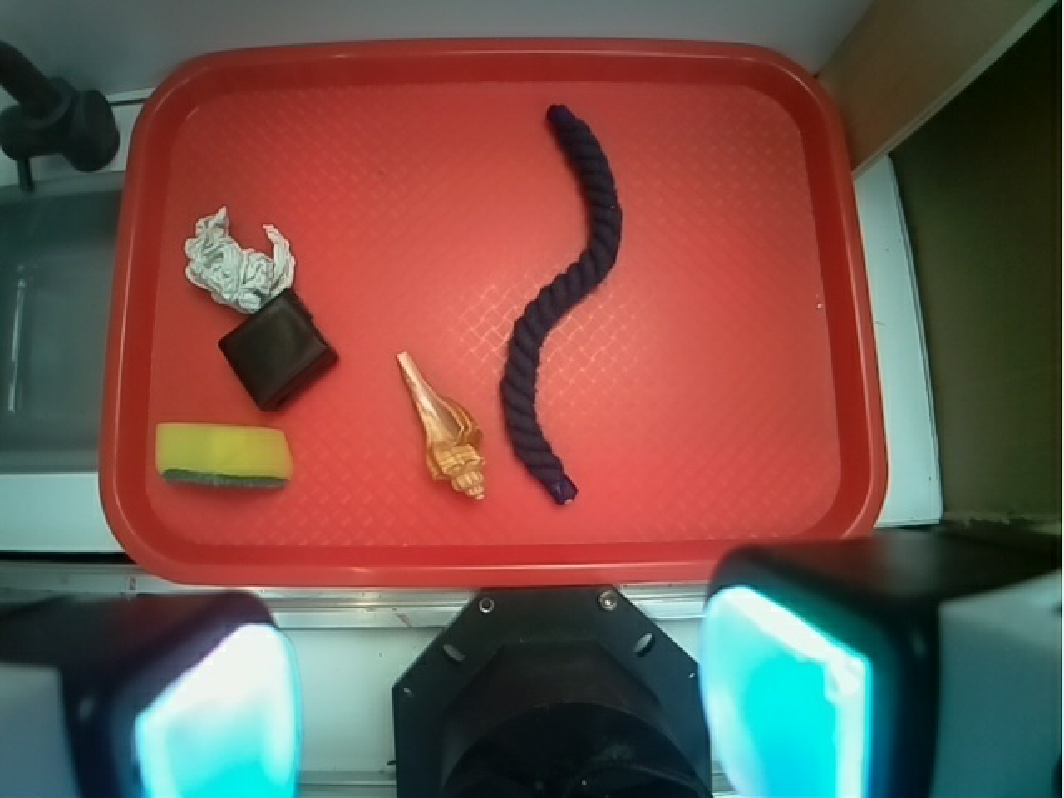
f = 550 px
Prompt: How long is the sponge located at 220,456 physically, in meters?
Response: Around 0.064 meters

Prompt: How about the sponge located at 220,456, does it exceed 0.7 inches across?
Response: Yes

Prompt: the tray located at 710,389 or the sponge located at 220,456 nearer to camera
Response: The sponge

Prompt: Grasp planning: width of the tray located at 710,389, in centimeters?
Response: Around 40.5 centimeters

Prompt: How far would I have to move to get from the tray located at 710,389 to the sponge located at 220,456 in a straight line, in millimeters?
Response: Around 247 millimeters

